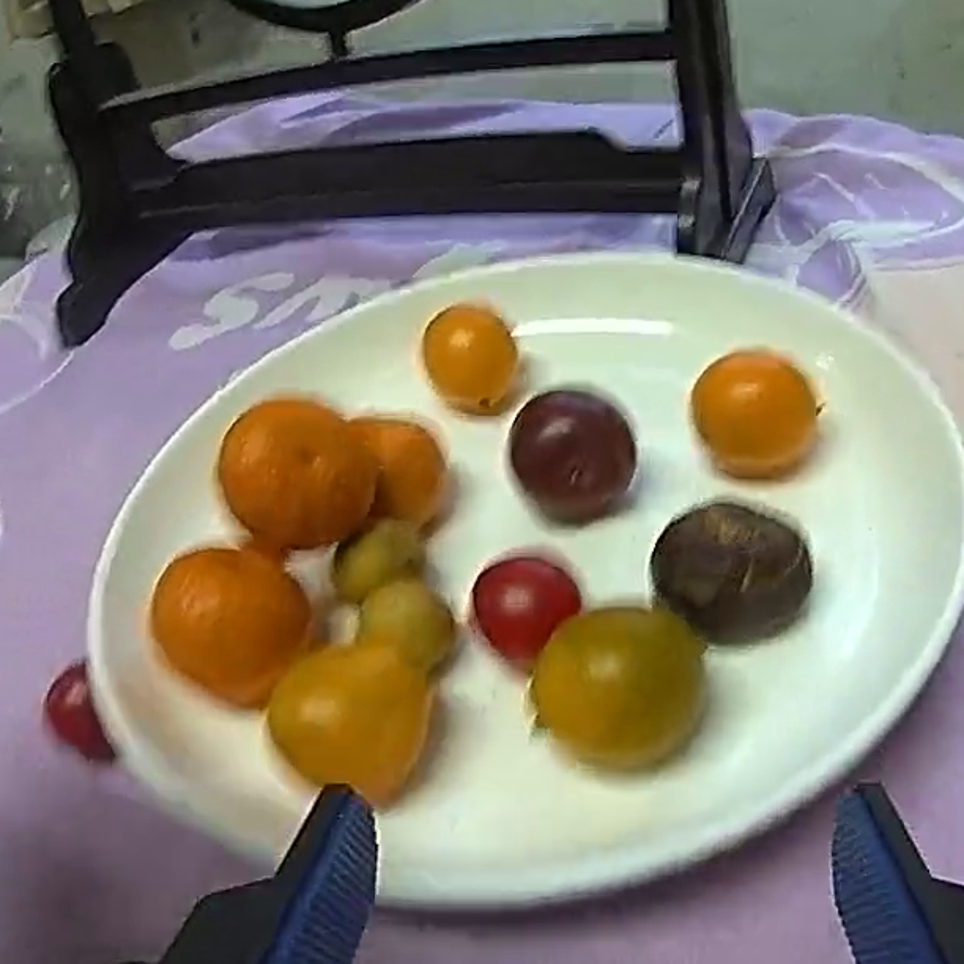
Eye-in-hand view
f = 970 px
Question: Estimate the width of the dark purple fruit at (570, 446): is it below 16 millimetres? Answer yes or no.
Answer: no

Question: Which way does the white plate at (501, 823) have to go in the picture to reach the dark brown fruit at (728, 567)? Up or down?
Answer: up

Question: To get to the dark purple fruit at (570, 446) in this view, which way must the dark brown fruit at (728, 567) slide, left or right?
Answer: left

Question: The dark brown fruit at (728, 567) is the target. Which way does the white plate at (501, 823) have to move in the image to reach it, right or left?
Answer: right

